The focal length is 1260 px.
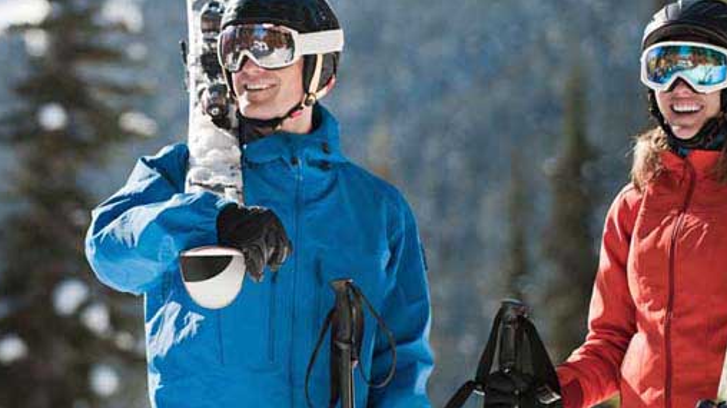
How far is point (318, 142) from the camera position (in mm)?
3701

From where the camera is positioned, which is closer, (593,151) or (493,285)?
(593,151)

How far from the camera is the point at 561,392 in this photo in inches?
159

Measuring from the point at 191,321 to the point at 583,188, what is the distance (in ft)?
122

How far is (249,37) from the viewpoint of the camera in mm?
3770

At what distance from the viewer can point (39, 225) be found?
2283 centimetres

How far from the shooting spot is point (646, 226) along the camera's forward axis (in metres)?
3.96

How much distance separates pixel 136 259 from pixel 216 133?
558mm

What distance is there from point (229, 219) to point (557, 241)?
35545 mm

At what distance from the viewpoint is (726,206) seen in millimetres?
3836

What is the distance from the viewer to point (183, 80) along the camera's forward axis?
14.5 feet

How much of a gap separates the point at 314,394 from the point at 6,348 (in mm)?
19538

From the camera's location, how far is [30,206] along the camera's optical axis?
913 inches

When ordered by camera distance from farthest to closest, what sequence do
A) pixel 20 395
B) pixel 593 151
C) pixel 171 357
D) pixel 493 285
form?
pixel 493 285
pixel 593 151
pixel 20 395
pixel 171 357

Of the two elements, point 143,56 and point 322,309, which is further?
point 143,56

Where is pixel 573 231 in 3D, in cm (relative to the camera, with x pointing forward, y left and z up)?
(3811, -634, -82)

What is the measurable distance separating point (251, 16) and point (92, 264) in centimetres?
89

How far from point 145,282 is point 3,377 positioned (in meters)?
19.7

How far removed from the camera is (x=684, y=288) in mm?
3802

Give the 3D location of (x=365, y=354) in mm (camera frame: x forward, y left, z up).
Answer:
(3611, -6, -428)

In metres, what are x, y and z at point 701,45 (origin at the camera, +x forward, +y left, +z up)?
(3.92, -1.06, 0.50)

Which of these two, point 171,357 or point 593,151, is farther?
point 593,151

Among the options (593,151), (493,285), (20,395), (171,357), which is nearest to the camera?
(171,357)
